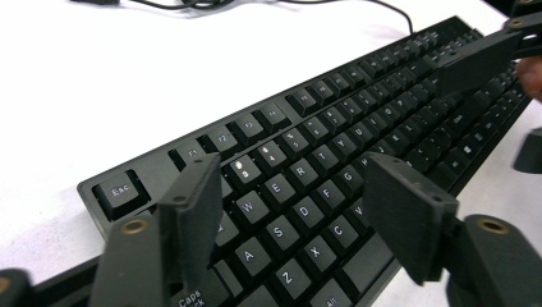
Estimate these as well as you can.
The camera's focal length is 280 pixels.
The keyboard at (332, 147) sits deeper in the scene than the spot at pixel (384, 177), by 9 cm.
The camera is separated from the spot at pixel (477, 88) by 27 cm.
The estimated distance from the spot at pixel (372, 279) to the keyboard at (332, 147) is 8 cm.
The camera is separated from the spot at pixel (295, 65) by 24 cm.
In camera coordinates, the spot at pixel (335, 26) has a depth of 29 cm.
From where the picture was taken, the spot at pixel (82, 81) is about 18 cm away.
